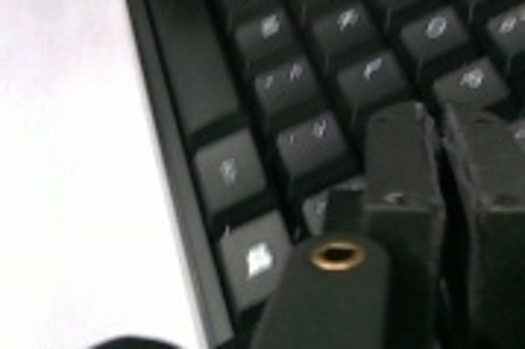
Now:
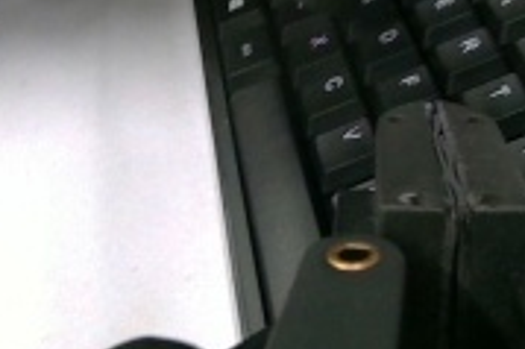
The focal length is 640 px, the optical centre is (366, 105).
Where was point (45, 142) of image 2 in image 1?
out of view
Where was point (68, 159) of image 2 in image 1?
out of view
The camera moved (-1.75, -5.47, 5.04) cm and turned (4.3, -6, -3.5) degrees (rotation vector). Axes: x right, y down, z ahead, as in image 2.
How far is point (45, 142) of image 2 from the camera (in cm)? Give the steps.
In image 1: out of view, so can't triangulate
Depth: about 21.4 cm
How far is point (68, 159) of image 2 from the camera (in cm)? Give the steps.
In image 1: out of view, so can't triangulate
Depth: about 20.6 cm
